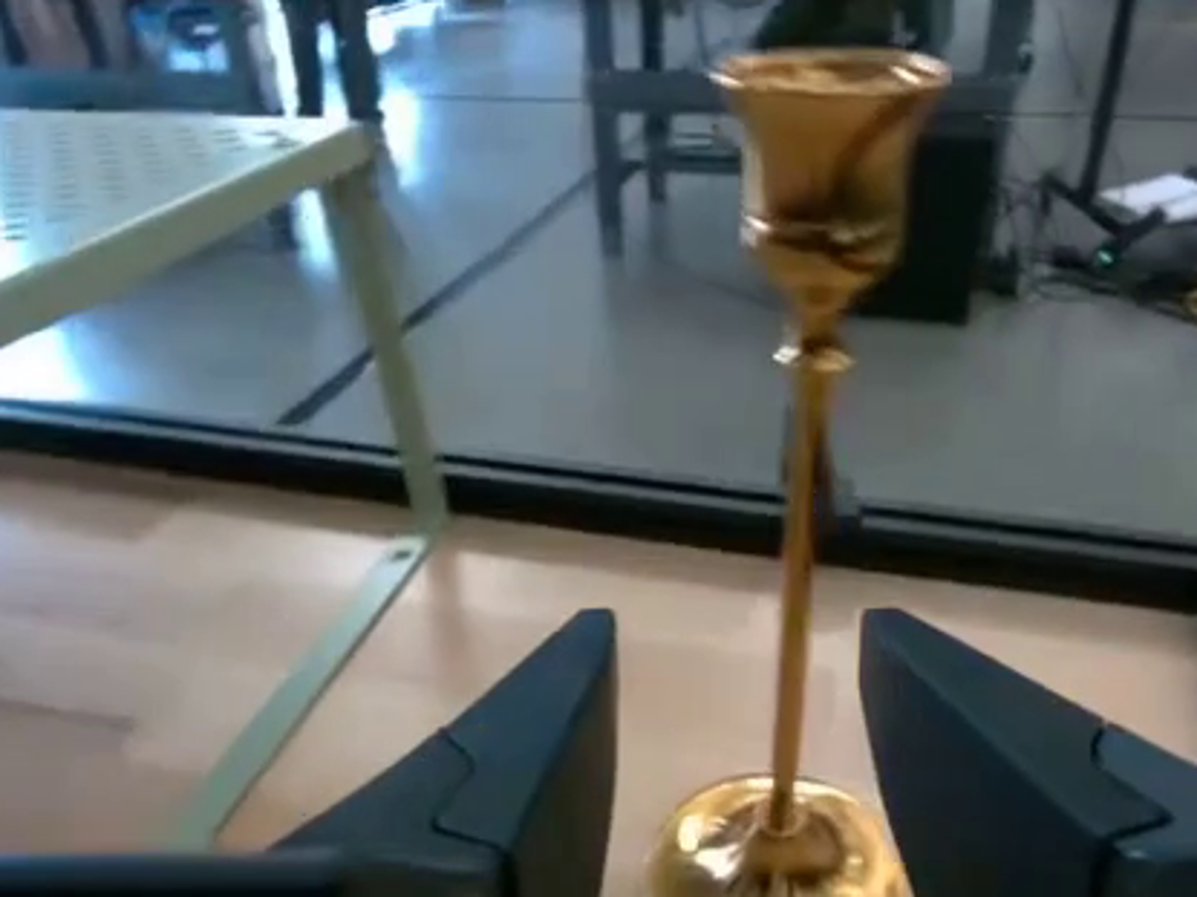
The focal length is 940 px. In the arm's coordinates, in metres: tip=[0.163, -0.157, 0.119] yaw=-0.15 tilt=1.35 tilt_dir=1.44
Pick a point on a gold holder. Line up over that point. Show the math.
Gold holder: pixel (774, 866)
Spot straight below the gripper: below the picture
Offset right in the picture ≈ 0.004 m
Offset up in the picture ≈ 0.059 m
Picture right, in the arm's axes = (cos(yaw), sin(yaw)) = (cos(-0.15), sin(-0.15)) = (0.989, -0.149)
Picture up, in the arm's axes = (-sin(yaw), cos(yaw)) = (0.149, 0.989)
Move = offset right · picture right + offset up · picture up = 0.004 · (0.989, -0.149) + 0.059 · (0.149, 0.989) = (0.013, 0.058) m
Goal = tip + move = (0.163, -0.157) + (0.013, 0.058) = (0.176, -0.099) m
Length of the move = √(0.013² + 0.058²) = 0.059 m
Already lined up (within 0.02 m)? 0.059 ≥ 0.02, so no
